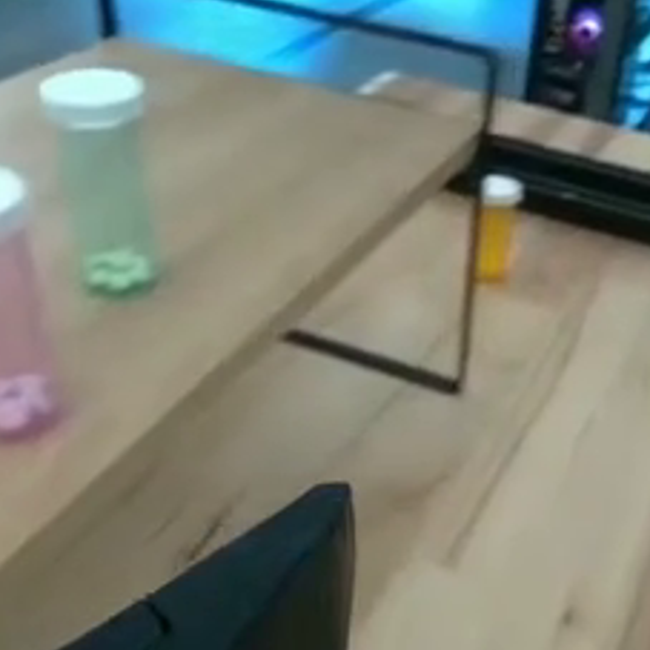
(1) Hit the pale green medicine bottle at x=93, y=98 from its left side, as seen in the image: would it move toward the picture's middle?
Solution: yes
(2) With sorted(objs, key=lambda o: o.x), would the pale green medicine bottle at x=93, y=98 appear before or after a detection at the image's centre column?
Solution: before
